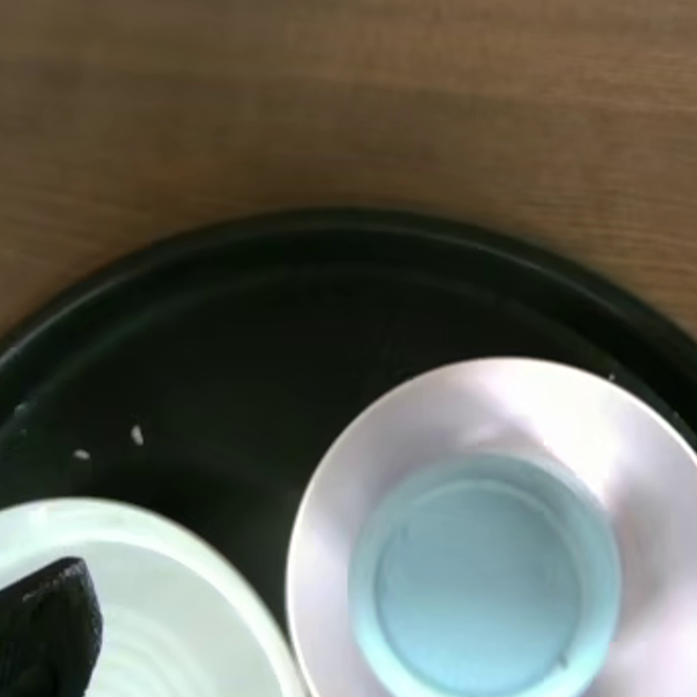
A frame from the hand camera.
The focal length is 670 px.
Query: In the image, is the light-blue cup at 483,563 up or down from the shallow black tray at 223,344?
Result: down
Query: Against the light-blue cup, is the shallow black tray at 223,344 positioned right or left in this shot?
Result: left
